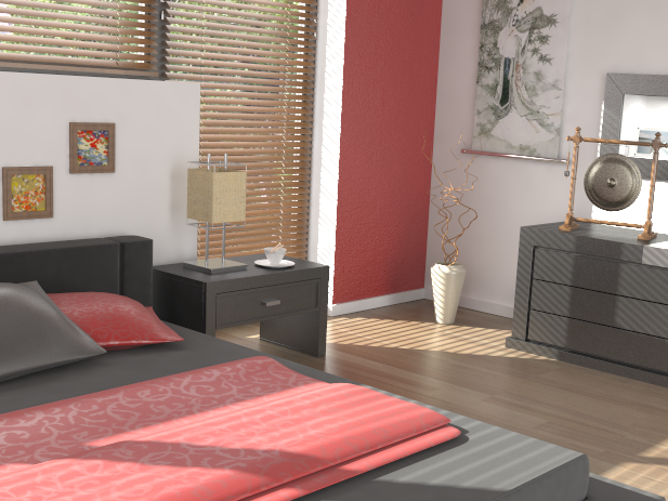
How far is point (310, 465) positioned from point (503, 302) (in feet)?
11.0

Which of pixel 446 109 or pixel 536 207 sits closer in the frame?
pixel 536 207

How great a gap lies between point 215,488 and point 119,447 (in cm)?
32

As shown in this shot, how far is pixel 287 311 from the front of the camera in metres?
4.21

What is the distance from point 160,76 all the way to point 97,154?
69cm

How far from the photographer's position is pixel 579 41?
4923mm

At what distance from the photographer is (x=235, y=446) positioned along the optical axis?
229cm

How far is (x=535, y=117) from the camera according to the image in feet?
16.8

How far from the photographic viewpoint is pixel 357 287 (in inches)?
210

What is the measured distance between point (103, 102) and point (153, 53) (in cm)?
55

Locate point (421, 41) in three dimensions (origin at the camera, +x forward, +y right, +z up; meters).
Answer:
(5.43, 0.50, 1.18)

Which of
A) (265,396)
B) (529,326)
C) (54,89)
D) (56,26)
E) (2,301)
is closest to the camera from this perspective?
(265,396)

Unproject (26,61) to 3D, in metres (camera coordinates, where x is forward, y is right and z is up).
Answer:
(3.99, -1.24, 0.76)

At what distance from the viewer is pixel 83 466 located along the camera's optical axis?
2129 mm

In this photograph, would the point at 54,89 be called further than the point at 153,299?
No

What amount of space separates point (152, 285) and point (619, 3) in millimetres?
2686

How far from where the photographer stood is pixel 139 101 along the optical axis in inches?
159

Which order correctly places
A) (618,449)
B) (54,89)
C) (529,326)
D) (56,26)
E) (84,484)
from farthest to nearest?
(529,326)
(56,26)
(54,89)
(618,449)
(84,484)

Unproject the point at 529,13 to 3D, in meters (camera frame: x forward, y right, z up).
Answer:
(5.10, 1.05, 1.27)

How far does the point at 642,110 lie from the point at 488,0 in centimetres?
105

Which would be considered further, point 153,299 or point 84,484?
point 153,299

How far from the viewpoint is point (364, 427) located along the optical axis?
2.44m

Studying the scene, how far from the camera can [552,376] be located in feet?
13.9
